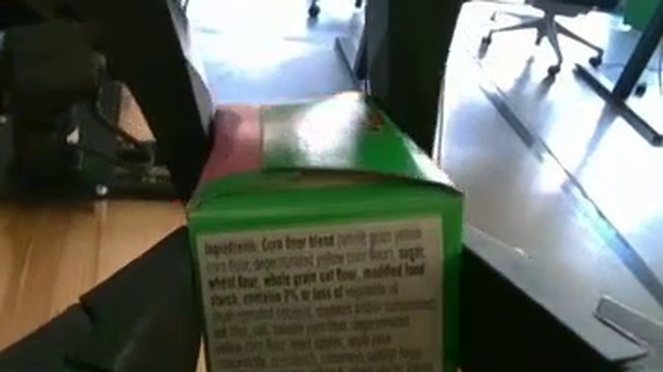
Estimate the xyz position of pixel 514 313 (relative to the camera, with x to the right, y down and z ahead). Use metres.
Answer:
(0.023, 0.016, 0.082)

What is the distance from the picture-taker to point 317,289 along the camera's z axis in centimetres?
9.7

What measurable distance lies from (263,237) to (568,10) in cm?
350.7

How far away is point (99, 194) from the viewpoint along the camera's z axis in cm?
53.8

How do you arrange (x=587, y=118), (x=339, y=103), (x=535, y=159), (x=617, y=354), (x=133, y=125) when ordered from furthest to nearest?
(x=587, y=118), (x=535, y=159), (x=133, y=125), (x=339, y=103), (x=617, y=354)

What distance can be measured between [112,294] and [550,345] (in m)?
0.053

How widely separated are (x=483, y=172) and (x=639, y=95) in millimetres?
1432

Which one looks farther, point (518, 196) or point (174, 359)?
point (518, 196)

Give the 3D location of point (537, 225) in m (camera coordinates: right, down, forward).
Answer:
(0.704, 0.134, 2.192)

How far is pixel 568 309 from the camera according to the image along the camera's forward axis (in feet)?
0.252

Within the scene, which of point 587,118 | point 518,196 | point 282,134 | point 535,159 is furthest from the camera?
point 587,118

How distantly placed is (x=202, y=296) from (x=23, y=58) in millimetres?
429

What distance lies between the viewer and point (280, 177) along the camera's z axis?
9.9cm

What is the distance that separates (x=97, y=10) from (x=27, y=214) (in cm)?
44.9

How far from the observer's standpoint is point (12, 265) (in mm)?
468

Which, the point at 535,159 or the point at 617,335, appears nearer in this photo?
the point at 617,335

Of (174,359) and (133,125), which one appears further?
(133,125)

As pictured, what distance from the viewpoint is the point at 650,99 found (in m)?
3.318

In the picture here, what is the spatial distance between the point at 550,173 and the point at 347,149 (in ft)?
8.318

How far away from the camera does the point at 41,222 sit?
0.511 m

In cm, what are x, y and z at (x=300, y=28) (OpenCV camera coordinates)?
(-16.2, -81.0, 308.3)

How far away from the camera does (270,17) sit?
3.117m

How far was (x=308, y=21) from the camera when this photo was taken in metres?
3.207
